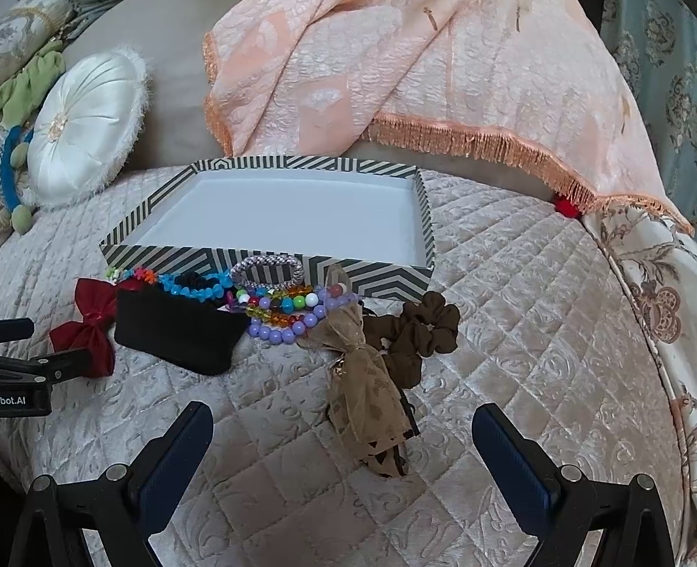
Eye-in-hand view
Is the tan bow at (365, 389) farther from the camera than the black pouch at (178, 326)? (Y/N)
N.
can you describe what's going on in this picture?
a shallow box with a striped pattern sits on a quilted, light-coloured cover, with hair accessories, beaded bracelets and a black pouch in front of it. a peach fringed cloth hangs behind, and black robot grippers show at the bottom and left edges.
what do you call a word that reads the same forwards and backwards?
a palindrome
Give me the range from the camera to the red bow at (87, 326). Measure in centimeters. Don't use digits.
Eighteen centimetres.
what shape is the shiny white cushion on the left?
it's round, with a fluffy edge.
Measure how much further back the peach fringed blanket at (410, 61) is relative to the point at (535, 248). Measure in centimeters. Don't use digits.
Five centimetres.
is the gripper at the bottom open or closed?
it's open, with its two fingers spread well apart.
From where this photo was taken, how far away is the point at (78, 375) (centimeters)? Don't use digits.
Fourteen centimetres.
